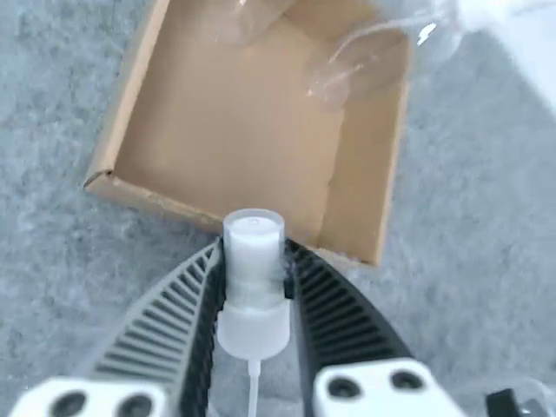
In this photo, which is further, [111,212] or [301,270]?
[111,212]

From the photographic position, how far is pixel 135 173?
0.23 metres

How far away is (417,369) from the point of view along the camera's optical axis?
0.08m

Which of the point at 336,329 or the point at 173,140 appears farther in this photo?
the point at 173,140

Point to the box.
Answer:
[365,173]

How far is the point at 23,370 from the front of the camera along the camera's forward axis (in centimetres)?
18.8

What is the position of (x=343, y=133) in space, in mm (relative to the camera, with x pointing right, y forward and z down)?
(55, 314, -64)

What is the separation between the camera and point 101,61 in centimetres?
22.2

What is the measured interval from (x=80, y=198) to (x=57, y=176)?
0.01m

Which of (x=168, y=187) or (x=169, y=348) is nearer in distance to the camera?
(x=169, y=348)

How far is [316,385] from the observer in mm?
75

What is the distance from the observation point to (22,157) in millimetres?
197

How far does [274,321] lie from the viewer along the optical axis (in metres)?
0.13

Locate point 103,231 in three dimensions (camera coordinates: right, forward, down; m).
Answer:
(-0.092, 0.213, 0.010)

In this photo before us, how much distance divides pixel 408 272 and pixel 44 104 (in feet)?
0.95

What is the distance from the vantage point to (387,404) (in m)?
0.07

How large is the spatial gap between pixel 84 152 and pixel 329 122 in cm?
18.2

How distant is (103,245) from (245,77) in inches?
5.83
